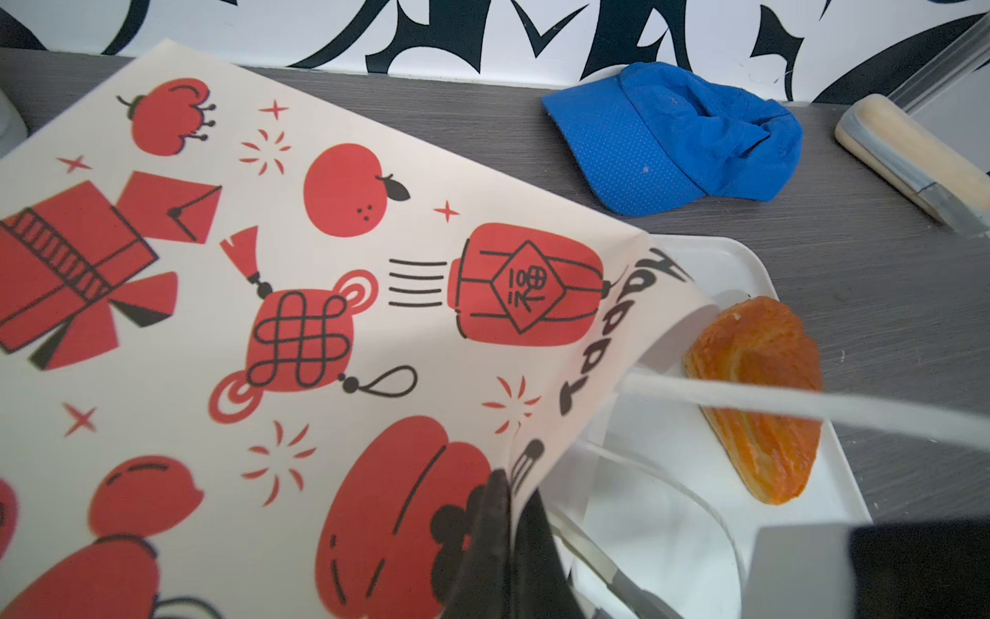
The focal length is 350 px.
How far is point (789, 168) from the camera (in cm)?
35.2
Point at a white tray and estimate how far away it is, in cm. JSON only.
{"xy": [655, 532], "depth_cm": 21.9}
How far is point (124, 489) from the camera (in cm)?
12.2
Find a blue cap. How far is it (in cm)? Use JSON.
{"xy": [672, 138], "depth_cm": 31.8}
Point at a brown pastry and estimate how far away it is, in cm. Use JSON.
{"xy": [754, 349], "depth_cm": 23.7}
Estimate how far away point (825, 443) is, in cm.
26.4
